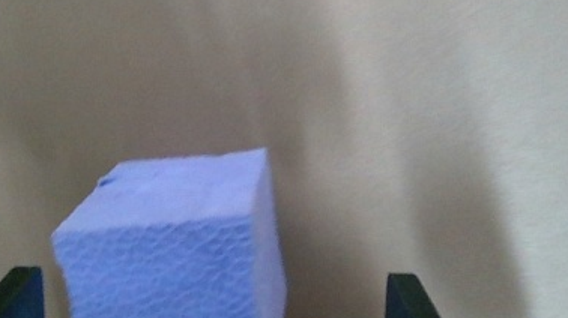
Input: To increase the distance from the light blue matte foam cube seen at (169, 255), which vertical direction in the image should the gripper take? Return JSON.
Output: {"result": "down"}
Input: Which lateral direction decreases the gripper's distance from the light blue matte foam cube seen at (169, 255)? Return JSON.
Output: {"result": "left"}
